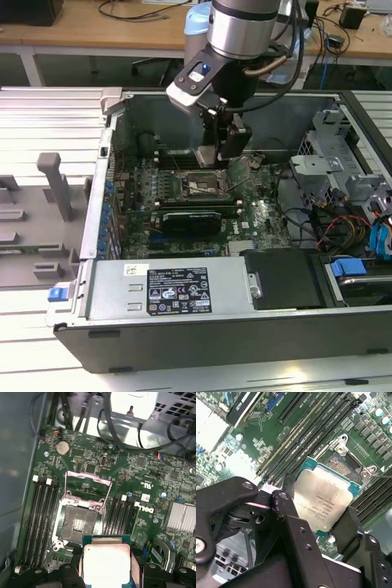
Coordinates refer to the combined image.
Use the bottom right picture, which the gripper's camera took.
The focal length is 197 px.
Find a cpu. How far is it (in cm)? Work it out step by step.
Location: (325, 498)
Edge pixels: (295, 483), (343, 512)
Span in the image = sqrt((343 - 295)^2 + (512 - 483)^2) = 56 px
True span: about 4.2 cm
Depth = focal length * true span / span in the image = 197 * 4.2 / 56 = 14.8 cm
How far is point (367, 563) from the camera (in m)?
0.095
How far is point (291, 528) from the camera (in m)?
0.083
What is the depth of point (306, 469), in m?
0.131
